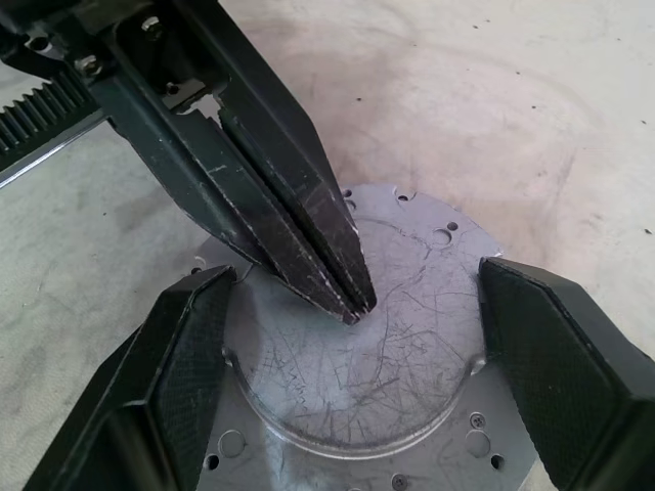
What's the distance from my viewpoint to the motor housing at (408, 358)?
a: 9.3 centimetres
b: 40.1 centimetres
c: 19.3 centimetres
a

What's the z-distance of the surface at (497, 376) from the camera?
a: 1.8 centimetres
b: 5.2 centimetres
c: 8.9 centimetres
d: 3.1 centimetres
c

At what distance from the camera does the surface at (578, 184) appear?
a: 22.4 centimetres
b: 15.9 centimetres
b

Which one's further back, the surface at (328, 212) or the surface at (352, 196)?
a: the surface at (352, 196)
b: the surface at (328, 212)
a

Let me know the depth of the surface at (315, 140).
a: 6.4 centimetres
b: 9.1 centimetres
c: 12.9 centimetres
b

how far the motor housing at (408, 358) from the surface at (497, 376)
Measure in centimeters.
2.0 centimetres

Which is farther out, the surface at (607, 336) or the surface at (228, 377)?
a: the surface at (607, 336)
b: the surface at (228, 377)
b

